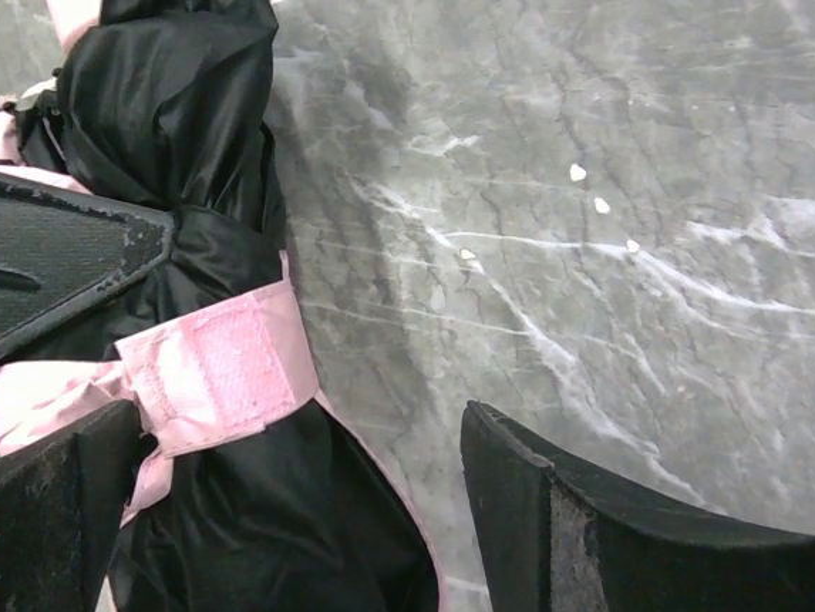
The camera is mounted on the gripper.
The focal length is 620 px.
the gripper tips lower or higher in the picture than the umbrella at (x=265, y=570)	Higher.
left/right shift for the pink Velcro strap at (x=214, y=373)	2cm left.
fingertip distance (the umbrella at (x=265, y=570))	4cm.
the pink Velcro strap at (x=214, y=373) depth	14cm.
